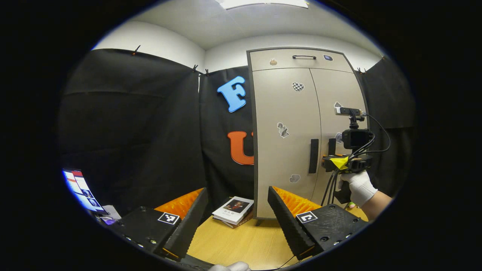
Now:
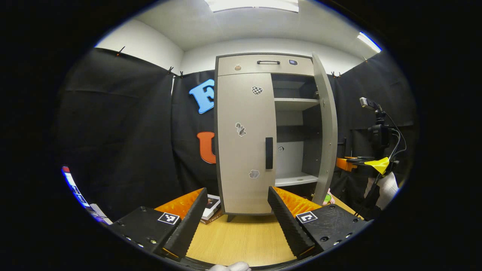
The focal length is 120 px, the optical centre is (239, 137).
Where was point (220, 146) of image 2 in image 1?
[258, 147]
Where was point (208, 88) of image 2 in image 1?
[237, 85]
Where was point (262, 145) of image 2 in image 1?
[306, 147]
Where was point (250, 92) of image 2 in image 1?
[290, 89]
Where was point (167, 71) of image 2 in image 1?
[191, 69]
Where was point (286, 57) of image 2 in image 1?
[320, 52]
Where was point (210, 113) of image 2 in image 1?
[241, 112]
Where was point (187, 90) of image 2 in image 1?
[215, 88]
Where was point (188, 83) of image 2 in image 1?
[215, 81]
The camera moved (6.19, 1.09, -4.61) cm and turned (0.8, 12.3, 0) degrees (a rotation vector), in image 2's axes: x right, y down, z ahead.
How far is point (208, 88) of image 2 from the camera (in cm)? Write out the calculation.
In image 1: (237, 85)
Lens distortion: too large to triangulate
Depth by eye ≈ 95.2 cm
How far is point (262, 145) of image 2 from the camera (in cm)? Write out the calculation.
In image 1: (306, 147)
Lens distortion: too large to triangulate
Depth by eye ≈ 49.2 cm
